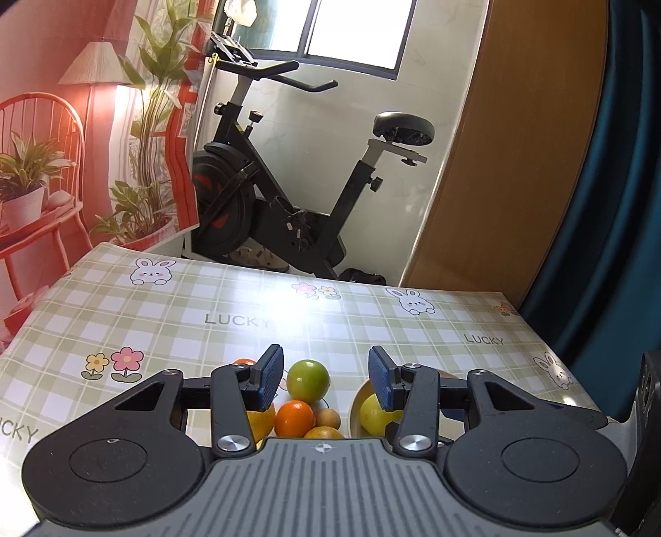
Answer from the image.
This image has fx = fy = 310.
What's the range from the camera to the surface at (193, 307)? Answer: 0.405 metres.
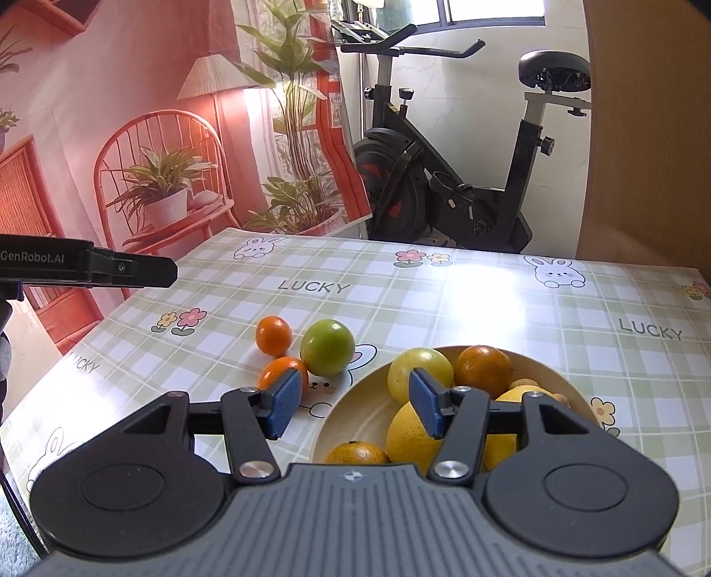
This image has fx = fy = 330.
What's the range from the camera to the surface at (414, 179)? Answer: 1.111 metres.
